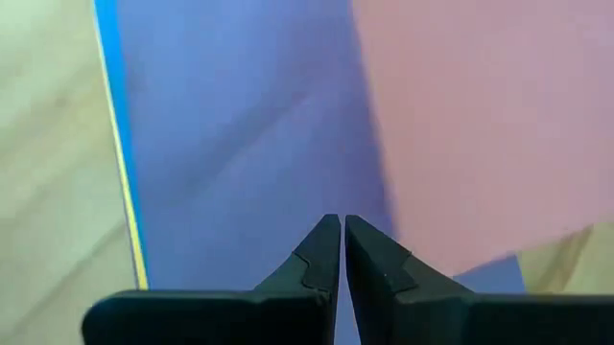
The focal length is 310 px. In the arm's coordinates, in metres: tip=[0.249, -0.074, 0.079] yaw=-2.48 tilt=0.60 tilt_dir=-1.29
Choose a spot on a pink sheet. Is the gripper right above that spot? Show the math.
Pink sheet: pixel (491, 70)
Going straight down, the gripper lands at: (292, 234)
Offset right in the picture ≈ 0.163 m
Offset up in the picture ≈ 0.131 m
Picture right, in the arm's axes = (cos(yaw), sin(yaw)) = (cos(-2.48), sin(-2.48)) = (-0.789, -0.614)
Picture up, in the arm's axes = (-sin(yaw), cos(yaw)) = (0.614, -0.789)
Move = offset right · picture right + offset up · picture up = 0.163 · (-0.789, -0.614) + 0.131 · (0.614, -0.789) = (-0.048, -0.203) m
Goal = tip + move = (0.249, -0.074) + (-0.048, -0.203) = (0.201, -0.277) m
Length of the move = √((-0.048)² + (-0.203)²) = 0.209 m
Lined up (within 0.02 m)? 0.209 ≥ 0.02, so no
